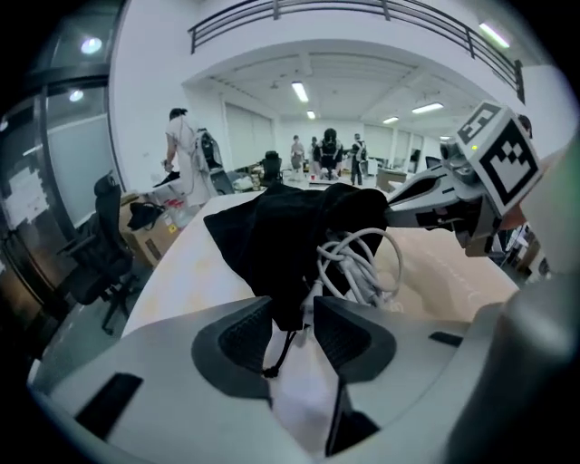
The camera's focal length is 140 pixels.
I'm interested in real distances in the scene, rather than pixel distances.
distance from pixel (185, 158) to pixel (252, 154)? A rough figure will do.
362 centimeters

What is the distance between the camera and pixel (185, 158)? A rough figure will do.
106 centimeters

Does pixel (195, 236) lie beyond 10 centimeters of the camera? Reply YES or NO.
YES

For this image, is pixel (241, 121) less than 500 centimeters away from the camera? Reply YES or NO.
YES

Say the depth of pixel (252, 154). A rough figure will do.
417 centimeters

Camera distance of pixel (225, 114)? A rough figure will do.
238 centimeters

